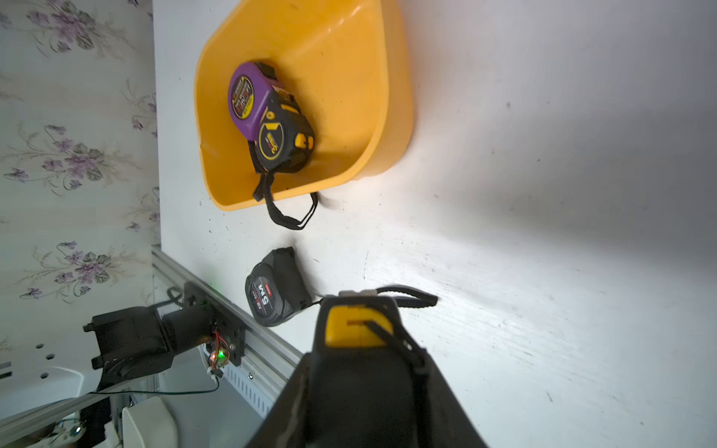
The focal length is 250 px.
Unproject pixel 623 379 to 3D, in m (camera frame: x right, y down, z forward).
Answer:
(0.153, 0.085, 0.146)

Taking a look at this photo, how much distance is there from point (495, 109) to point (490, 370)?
0.576ft

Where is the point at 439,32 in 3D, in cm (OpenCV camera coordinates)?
(5.9, -13.3, 18.8)

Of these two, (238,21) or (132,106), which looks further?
(132,106)

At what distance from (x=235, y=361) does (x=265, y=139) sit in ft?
1.078

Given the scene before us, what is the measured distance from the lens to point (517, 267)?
172 mm

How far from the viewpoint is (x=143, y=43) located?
1.761 feet

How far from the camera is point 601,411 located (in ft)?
0.501

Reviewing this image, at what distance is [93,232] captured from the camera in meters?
0.524

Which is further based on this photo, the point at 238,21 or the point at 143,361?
the point at 143,361

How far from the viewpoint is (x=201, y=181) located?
42.8 centimetres

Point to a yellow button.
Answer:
(359,326)

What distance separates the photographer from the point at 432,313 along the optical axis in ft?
0.687

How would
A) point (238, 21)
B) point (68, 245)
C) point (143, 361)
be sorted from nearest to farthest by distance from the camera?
point (238, 21)
point (143, 361)
point (68, 245)

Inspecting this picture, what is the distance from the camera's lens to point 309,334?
0.300 m

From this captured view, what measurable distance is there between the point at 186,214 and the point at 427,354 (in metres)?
0.532

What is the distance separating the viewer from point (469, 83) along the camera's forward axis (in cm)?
17.9

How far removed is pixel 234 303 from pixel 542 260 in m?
0.411
